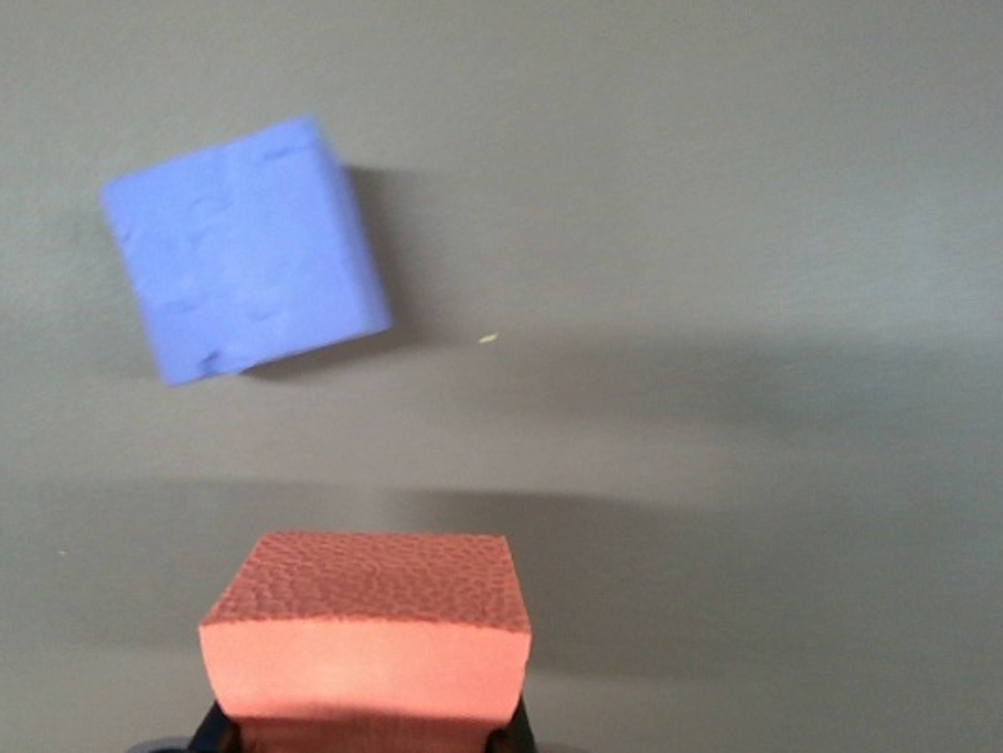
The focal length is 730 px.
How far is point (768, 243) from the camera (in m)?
0.245
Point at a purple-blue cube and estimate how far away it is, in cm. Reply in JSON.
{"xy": [249, 251], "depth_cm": 19.7}
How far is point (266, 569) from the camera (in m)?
0.159
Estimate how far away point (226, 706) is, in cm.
13.5
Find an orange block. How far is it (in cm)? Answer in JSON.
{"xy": [367, 624], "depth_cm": 13.4}
